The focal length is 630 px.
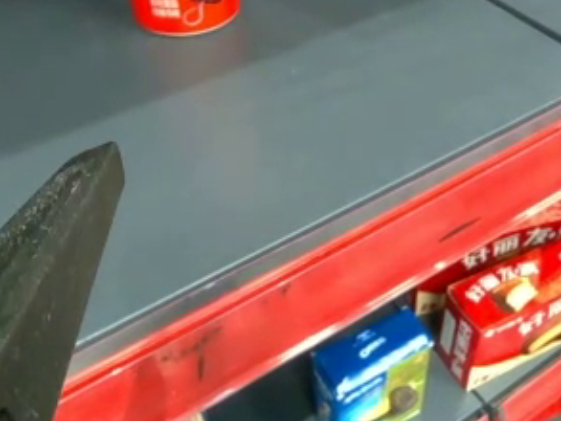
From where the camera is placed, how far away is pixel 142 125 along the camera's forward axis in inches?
12.48

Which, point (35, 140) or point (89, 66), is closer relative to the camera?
point (35, 140)

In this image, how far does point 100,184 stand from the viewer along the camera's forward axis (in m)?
0.121

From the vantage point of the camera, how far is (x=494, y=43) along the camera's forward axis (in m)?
0.350

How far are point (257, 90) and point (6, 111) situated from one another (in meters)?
0.129

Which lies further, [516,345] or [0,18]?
[516,345]

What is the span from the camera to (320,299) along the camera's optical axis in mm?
264

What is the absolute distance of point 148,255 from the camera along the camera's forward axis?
0.259 meters

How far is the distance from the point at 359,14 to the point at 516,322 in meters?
0.359

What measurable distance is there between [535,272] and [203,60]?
0.421 meters

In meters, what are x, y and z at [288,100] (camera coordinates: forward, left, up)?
(0.324, -0.005, 0.056)

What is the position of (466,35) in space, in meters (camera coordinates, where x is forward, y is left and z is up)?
(0.358, -0.107, 0.100)

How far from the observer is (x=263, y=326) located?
25.4 centimetres

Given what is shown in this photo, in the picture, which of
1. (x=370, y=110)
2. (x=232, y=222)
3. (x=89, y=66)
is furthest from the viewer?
(x=89, y=66)

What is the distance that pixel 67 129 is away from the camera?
319 mm

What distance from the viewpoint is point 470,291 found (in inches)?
23.95

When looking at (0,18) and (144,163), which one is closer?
(144,163)

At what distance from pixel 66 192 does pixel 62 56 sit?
0.277 m

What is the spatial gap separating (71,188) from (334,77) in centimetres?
24.1

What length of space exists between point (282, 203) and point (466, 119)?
10.4 centimetres

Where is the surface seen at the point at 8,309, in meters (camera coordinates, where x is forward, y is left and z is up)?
(0.090, 0.037, -0.014)

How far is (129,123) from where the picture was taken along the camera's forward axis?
1.046 feet

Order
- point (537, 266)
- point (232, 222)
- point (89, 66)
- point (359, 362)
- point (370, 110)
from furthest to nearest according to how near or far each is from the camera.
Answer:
point (537, 266), point (359, 362), point (89, 66), point (370, 110), point (232, 222)
